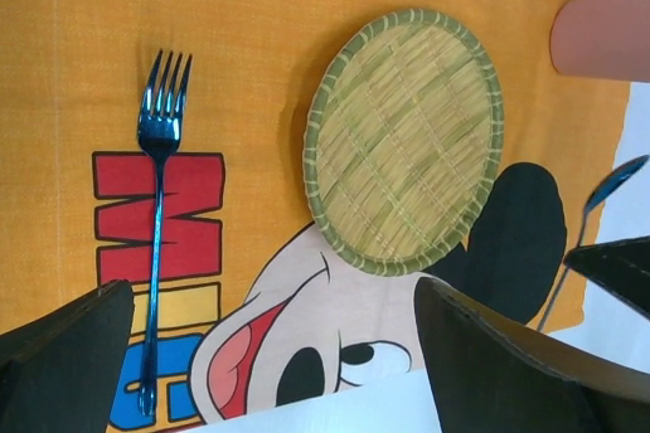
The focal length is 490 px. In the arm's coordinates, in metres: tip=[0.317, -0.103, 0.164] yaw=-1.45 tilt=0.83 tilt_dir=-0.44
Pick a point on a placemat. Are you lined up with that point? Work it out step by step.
Placemat: pixel (403, 141)
Spot straight below the gripper: (144, 218)
Offset right in the picture ≈ 0.184 m
Offset up in the picture ≈ 0.039 m
Picture right, in the arm's axes = (cos(yaw), sin(yaw)) = (cos(-1.45), sin(-1.45)) = (0.121, -0.993)
Picture up, in the arm's axes = (-sin(yaw), cos(yaw)) = (0.993, 0.121)
Move = offset right × picture right + offset up × picture up = 0.184 × (0.121, -0.993) + 0.039 × (0.993, 0.121) = (0.061, -0.178) m
Target = tip + move = (0.317, -0.103) + (0.061, -0.178) = (0.378, -0.281) m
Length of the move = √(0.061² + (-0.178)²) = 0.188 m
Lined up (within 0.02 m)? 0.188 ≥ 0.02, so no
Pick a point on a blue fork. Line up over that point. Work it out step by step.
Blue fork: pixel (165, 100)
Spot straight below the gripper: (144, 218)
Offset right in the picture ≈ 0.014 m
Offset up in the picture ≈ 0.064 m
Picture right, in the arm's axes = (cos(yaw), sin(yaw)) = (cos(-1.45), sin(-1.45)) = (0.121, -0.993)
Picture up, in the arm's axes = (-sin(yaw), cos(yaw)) = (0.993, 0.121)
Move = offset right × picture right + offset up × picture up = 0.014 × (0.121, -0.993) + 0.064 × (0.993, 0.121) = (0.065, -0.006) m
Target = tip + move = (0.317, -0.103) + (0.065, -0.006) = (0.382, -0.109) m
Length of the move = √(0.065² + (-0.006)²) = 0.065 m
Lined up already (within 0.02 m)? 0.065 ≥ 0.02, so no
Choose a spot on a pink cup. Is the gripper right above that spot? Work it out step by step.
Pink cup: pixel (607, 37)
Spot straight below the gripper: (144, 218)
Offset right in the picture ≈ 0.341 m
Offset up in the picture ≈ 0.116 m
Picture right, in the arm's axes = (cos(yaw), sin(yaw)) = (cos(-1.45), sin(-1.45)) = (0.121, -0.993)
Picture up, in the arm's axes = (-sin(yaw), cos(yaw)) = (0.993, 0.121)
Move = offset right × picture right + offset up × picture up = 0.341 × (0.121, -0.993) + 0.116 × (0.993, 0.121) = (0.156, -0.325) m
Target = tip + move = (0.317, -0.103) + (0.156, -0.325) = (0.473, -0.428) m
Length of the move = √(0.156² + (-0.325)²) = 0.361 m
Lined up (within 0.02 m)? 0.361 ≥ 0.02, so no
